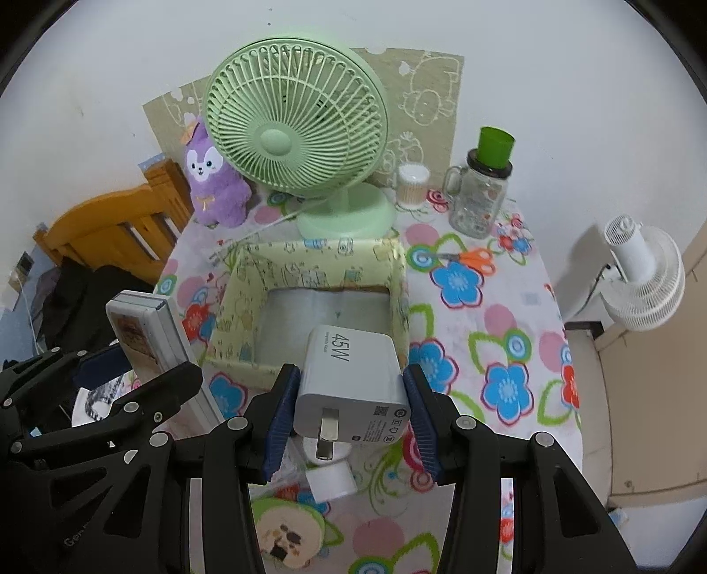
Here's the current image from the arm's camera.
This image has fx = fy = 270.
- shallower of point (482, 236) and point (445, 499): point (445, 499)
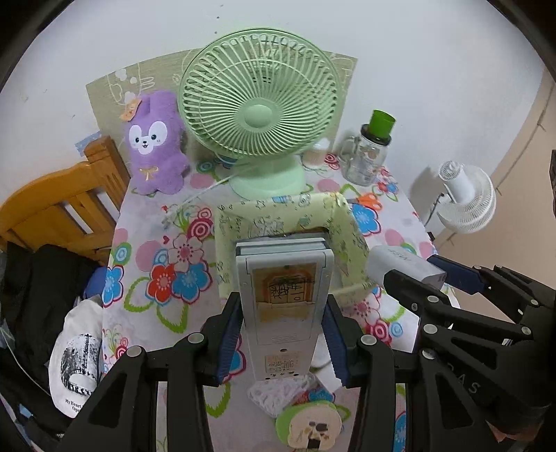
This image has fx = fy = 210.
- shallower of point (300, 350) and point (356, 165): point (300, 350)
